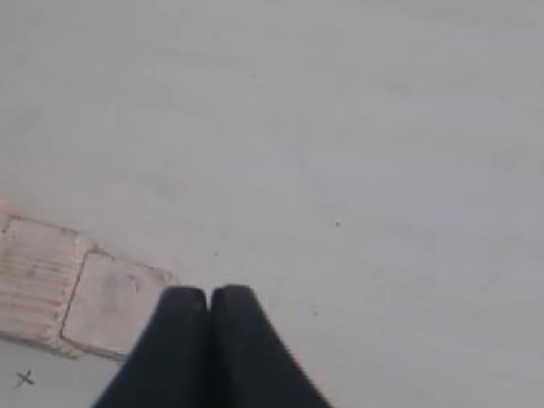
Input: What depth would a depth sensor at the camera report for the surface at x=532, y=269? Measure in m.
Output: roughly 0.367 m
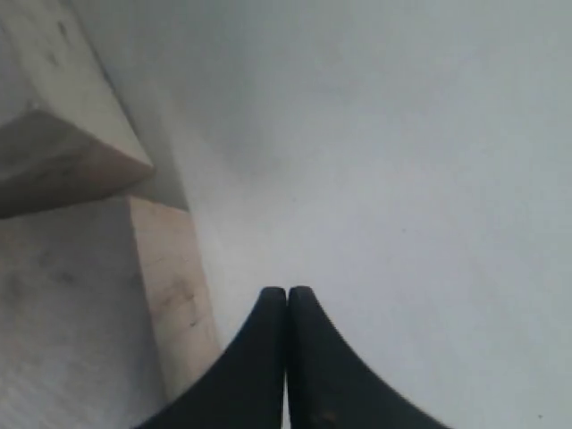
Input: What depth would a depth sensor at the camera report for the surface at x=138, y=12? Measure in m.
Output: roughly 0.176 m
